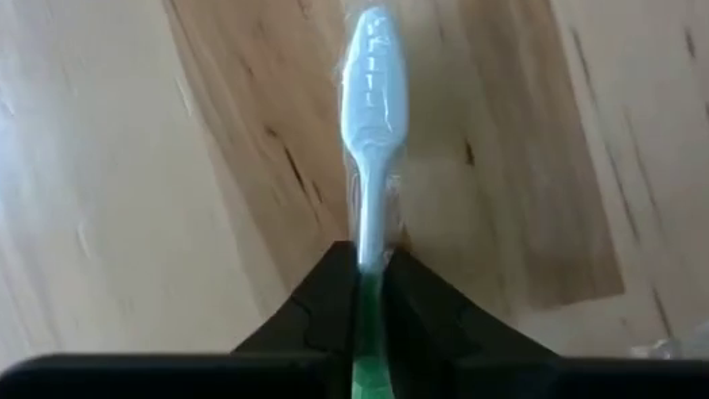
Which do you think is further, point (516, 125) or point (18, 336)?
point (18, 336)

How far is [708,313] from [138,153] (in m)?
0.143

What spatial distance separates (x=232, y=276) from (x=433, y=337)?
6.9 centimetres

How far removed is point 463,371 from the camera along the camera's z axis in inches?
2.08

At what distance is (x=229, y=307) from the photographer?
117mm

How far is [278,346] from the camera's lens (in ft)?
0.197

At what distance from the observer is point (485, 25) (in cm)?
10.1

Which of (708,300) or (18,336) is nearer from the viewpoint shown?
(708,300)

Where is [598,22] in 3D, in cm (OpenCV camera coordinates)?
(5.3, -3.9, 9.8)

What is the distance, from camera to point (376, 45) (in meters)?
0.090

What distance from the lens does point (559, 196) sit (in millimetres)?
103

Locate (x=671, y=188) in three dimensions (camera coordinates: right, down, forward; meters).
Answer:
(0.069, -0.002, 0.100)

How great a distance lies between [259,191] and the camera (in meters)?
0.112

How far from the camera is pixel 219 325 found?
11.8 centimetres

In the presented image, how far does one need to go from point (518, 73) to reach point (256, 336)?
80mm

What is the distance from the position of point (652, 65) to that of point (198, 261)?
0.118 m

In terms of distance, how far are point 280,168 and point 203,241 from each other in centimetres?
3.0

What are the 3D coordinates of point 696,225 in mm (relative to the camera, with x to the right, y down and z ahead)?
(75, 6, 100)

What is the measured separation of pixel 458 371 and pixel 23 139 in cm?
13.3

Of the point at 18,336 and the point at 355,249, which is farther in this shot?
the point at 18,336

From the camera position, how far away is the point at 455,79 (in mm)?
103
